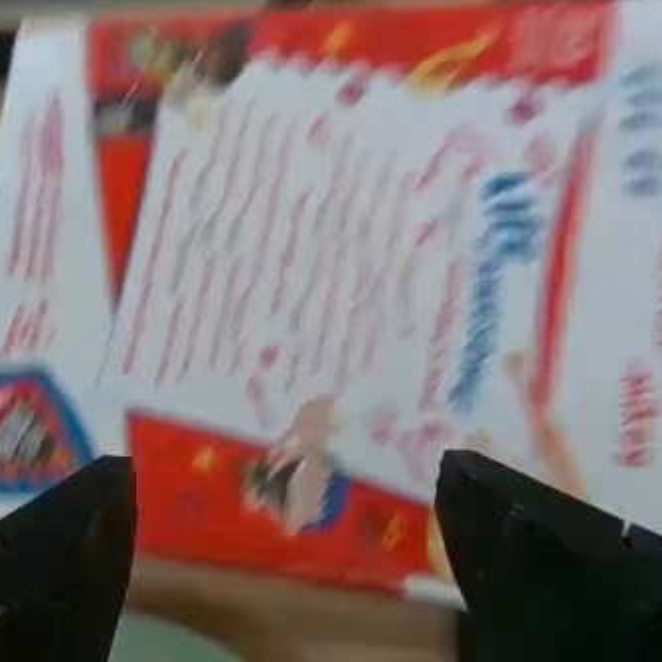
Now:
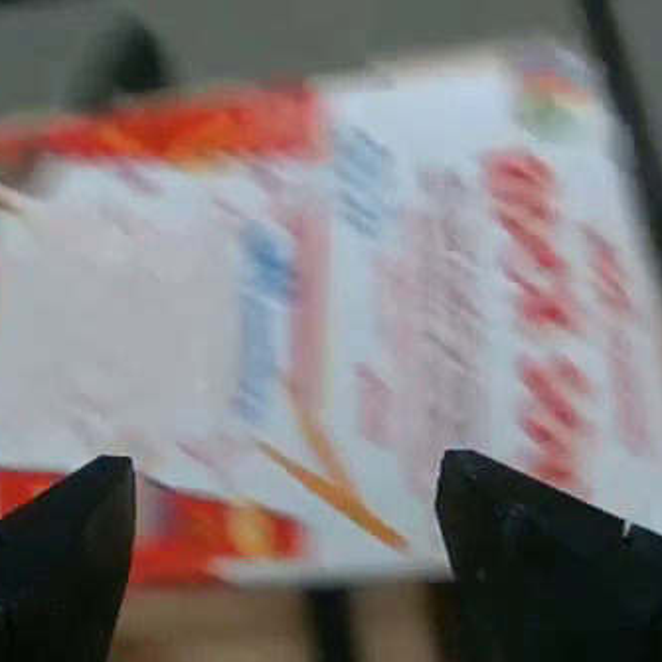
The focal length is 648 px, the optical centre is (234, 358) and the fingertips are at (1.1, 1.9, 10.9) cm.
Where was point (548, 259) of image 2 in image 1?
out of view
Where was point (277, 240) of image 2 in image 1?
[530, 189]
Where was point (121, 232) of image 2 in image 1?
[324, 153]
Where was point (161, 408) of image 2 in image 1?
[348, 371]
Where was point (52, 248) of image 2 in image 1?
[236, 160]
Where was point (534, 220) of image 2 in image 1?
out of view
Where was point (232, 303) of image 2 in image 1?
[456, 255]
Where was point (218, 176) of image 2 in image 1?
[463, 103]
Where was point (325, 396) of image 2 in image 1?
[565, 386]
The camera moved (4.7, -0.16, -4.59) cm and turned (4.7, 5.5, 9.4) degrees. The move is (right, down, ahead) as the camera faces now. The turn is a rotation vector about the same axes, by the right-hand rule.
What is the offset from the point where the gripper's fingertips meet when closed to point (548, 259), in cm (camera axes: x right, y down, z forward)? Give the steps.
Match in image 1: out of view, so can't triangulate
Depth by eye ≈ 23.6 cm
Right of the camera = (x - centre x) * depth / focal length = (548 - 234) * 23.6 / 648 = 11.4 cm
Down from the camera = (y - centre y) * depth / focal length = (259 - 358) * 23.6 / 648 = -3.6 cm
Offset = (right, down, depth) - fingertips = (11.4, -3.6, 23.6) - (1.1, 1.9, 10.9) = (10.3, -5.5, 12.7) cm
If I closed now, would that point be between the fingertips? no
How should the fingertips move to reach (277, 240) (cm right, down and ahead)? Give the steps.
Match in image 1: (530, 189)
Lens distortion: small
Without the rotation = (530, 189) rotated by (-4.7, -5.5, -9.4) degrees = (428, 211)
Shift in x = 428 - 277 = 151 px
Pixels from centre = 428 - 234 = 194 px
Depth = (focal length * move right - pixels from centre * move ahead) / shift = (648 * 4.7 - 194 * (-4.59)) / 151 = (3045.6 - (-890.46)) / 151 = 3936.06 / 151 = 26.1 cm
Right of the camera = (x - centre x) * depth / focal length = (277 - 234) * 26.1 / 648 = 1.7 cm
Down from the camera = (y - centre y) * depth / focal length = (240 - 358) * 26.1 / 648 = -4.8 cm
Offset = (right, down, depth) - fingertips = (1.7, -4.8, 26.1) - (1.1, 1.9, 10.9) = (0.6, -6.7, 15.2) cm
If I closed now, would that point be between the fingertips? no
